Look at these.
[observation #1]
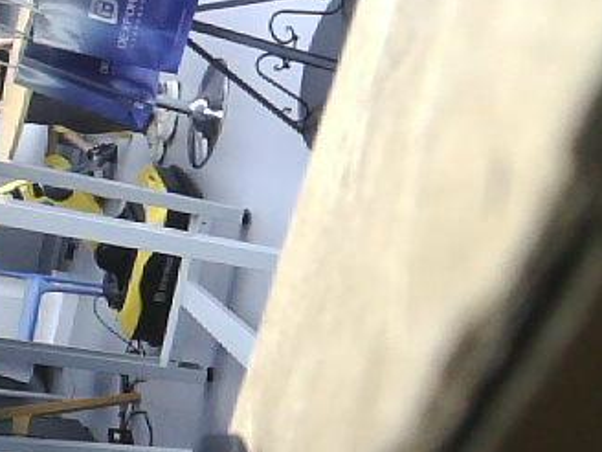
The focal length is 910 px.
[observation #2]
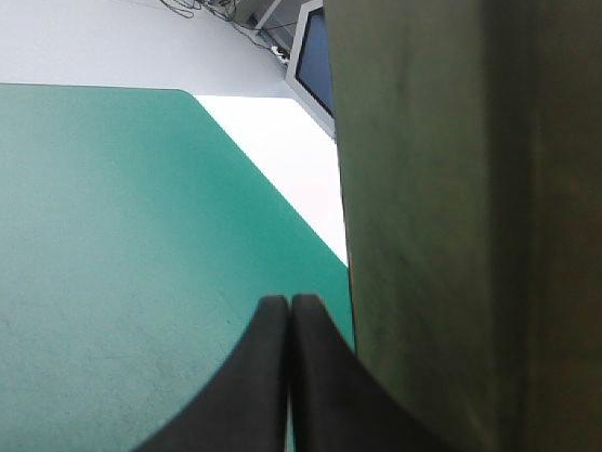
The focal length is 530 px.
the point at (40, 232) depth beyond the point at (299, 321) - 0.4m
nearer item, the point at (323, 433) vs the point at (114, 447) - The point at (323, 433)
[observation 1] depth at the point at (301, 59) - 2.4m
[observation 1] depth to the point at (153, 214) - 2.8m
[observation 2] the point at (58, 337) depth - 0.4m
